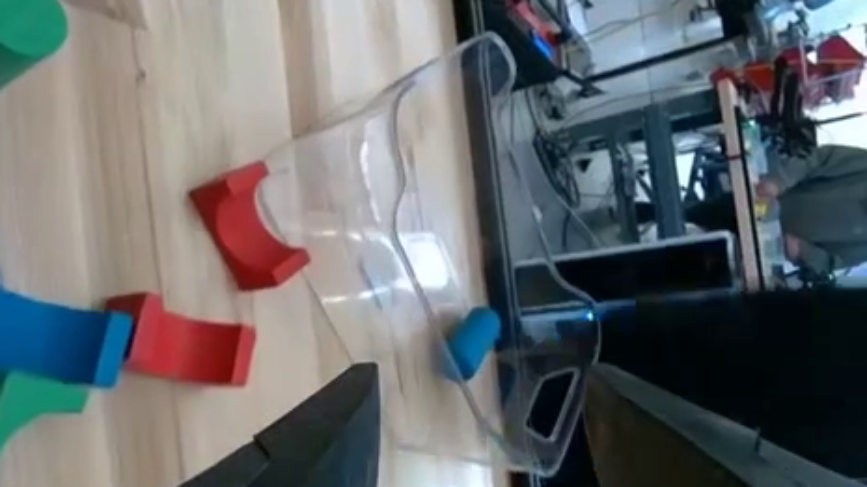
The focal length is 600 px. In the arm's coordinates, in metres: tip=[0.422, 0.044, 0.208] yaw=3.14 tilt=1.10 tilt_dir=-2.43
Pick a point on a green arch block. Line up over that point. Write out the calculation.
Green arch block: at (10, 398)
Spot straight below the gripper: (37, 414)
Gap right in the picture ~ -0.009 m
Gap up in the picture ~ 0.005 m
Picture right, in the arm's axes = (cos(yaw), sin(yaw)) = (cos(3.14), sin(3.14)) = (-1.000, 0.002)
Picture up, in the arm's axes = (-sin(yaw), cos(yaw)) = (-0.002, -1.000)
Move = gap right * picture right + gap up * picture up = -0.009 * (-1.000, 0.002) + 0.005 * (-0.002, -1.000) = (0.009, -0.005) m
Goal = tip + move = (0.422, 0.044) + (0.009, -0.005) = (0.431, 0.039) m
Distance to move = sqrt(0.009**2 + (-0.005)**2) = 0.010 m
Lined up before moving (within 0.02 m)? 0.010 < 0.02, so yes
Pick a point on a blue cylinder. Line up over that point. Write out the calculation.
Blue cylinder: at (474, 336)
Spot straight below the gripper: (37, 414)
Gap right in the picture ~ 0.301 m
Gap up in the picture ~ 0.073 m
Picture right, in the arm's axes = (cos(yaw), sin(yaw)) = (cos(3.14), sin(3.14)) = (-1.000, 0.002)
Picture up, in the arm's axes = (-sin(yaw), cos(yaw)) = (-0.002, -1.000)
Move = gap right * picture right + gap up * picture up = 0.301 * (-1.000, 0.002) + 0.073 * (-0.002, -1.000) = (-0.301, -0.072) m
Goal = tip + move = (0.422, 0.044) + (-0.301, -0.072) = (0.121, -0.028) m
Distance to move = sqrt((-0.301)**2 + (-0.072)**2) = 0.309 m
Lined up before moving (within 0.02 m)? 0.309 >= 0.02, so no
